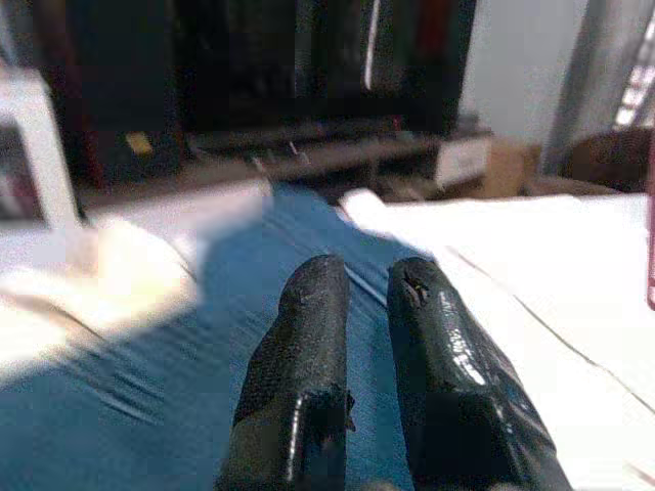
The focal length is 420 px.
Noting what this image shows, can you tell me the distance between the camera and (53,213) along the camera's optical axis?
944mm

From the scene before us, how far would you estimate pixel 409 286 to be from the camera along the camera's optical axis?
79mm

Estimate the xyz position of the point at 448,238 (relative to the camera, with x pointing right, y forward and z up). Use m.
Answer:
(0.135, 0.482, 0.007)

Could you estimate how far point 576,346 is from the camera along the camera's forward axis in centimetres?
33.0

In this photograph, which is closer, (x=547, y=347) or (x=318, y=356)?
(x=318, y=356)

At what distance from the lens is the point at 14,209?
3.122 feet

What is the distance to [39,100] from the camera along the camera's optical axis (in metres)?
0.864

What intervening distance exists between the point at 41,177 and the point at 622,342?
1080 millimetres

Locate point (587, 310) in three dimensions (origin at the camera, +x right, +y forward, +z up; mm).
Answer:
(230, 370, -59)

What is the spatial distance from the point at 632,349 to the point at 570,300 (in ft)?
0.228

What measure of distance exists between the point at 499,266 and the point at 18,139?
0.993 m

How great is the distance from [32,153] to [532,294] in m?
1.009

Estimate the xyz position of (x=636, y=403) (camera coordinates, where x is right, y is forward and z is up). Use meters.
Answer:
(0.206, 0.279, -0.108)

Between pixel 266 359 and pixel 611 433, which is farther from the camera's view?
pixel 611 433

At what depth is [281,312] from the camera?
76 millimetres

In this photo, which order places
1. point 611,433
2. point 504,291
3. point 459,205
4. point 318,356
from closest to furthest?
point 318,356
point 611,433
point 504,291
point 459,205

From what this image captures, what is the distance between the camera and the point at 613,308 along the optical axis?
380mm

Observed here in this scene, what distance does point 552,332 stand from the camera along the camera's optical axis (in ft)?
1.145

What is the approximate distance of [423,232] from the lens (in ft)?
1.676

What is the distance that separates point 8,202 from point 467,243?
103.3 cm

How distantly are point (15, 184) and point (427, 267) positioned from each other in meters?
1.158

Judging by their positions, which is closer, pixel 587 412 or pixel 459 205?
pixel 587 412

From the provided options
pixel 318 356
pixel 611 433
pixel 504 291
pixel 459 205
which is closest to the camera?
pixel 318 356
